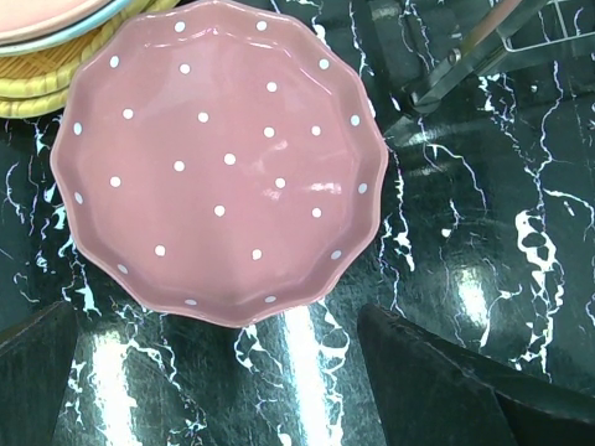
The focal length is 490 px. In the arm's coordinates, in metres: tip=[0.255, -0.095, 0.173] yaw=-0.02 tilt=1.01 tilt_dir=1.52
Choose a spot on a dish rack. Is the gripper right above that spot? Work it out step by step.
Dish rack: pixel (529, 9)
Spot straight below the gripper: (211, 320)
Error right in the image ≈ 0.143 m
Error up in the image ≈ 0.145 m
Image right, in the arm's axes = (cos(yaw), sin(yaw)) = (cos(-0.02), sin(-0.02)) = (1.000, -0.020)
Image up, in the arm's axes = (-sin(yaw), cos(yaw)) = (0.020, 1.000)
Move = error right × image right + error up × image up = 0.143 × (1.000, -0.020) + 0.145 × (0.020, 1.000) = (0.146, 0.142) m
Target = tip + move = (0.255, -0.095) + (0.146, 0.142) = (0.401, 0.047) m
Length of the move = √(0.146² + 0.142²) = 0.204 m
Lined up (within 0.02 m)? 0.204 ≥ 0.02, so no
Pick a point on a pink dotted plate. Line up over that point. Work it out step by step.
Pink dotted plate: pixel (221, 154)
Spot straight below the gripper: (211, 320)
Error right in the image ≈ 0.005 m
Error up in the image ≈ 0.101 m
Image right, in the arm's axes = (cos(yaw), sin(yaw)) = (cos(-0.02), sin(-0.02)) = (1.000, -0.020)
Image up, in the arm's axes = (-sin(yaw), cos(yaw)) = (0.020, 1.000)
Move = error right × image right + error up × image up = 0.005 × (1.000, -0.020) + 0.101 × (0.020, 1.000) = (0.007, 0.101) m
Target = tip + move = (0.255, -0.095) + (0.007, 0.101) = (0.262, 0.006) m
Length of the move = √(0.007² + 0.101²) = 0.101 m
Lined up to begin with (within 0.02 m)? 0.101 ≥ 0.02, so no
